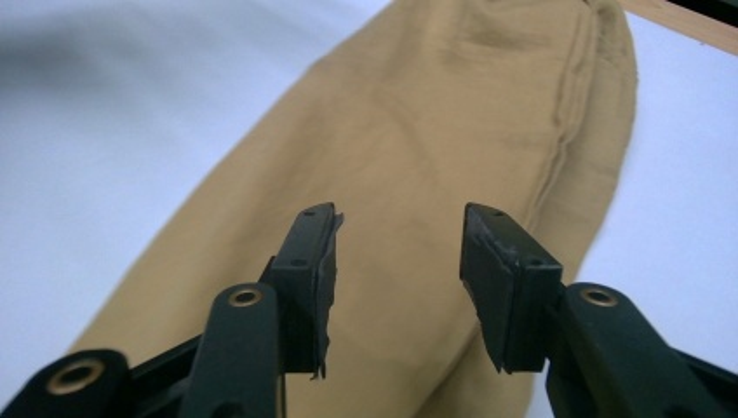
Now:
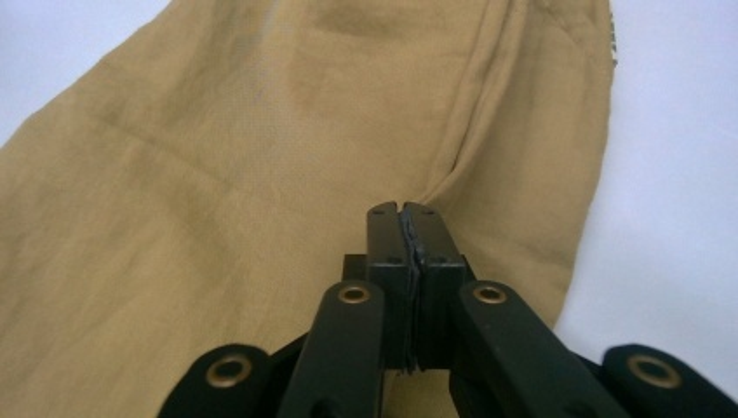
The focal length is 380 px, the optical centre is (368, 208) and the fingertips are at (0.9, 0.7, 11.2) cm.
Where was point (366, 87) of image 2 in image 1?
[498, 74]
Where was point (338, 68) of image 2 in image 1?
[480, 64]
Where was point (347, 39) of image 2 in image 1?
[487, 48]
